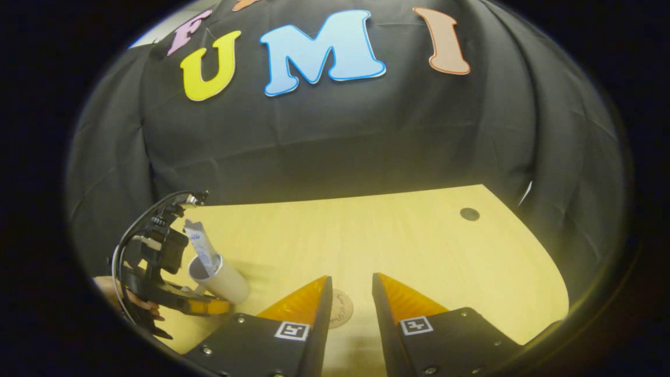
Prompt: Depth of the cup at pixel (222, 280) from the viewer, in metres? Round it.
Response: Depth: 0.22 metres.

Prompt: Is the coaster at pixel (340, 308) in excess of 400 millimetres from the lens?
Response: No

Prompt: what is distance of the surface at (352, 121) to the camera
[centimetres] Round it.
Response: I'd say 48 centimetres.

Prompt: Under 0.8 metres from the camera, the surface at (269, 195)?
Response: Yes

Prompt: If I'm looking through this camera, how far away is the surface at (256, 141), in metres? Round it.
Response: The surface at (256, 141) sits about 0.57 metres away.

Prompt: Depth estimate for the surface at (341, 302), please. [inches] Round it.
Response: 10 inches from the camera.

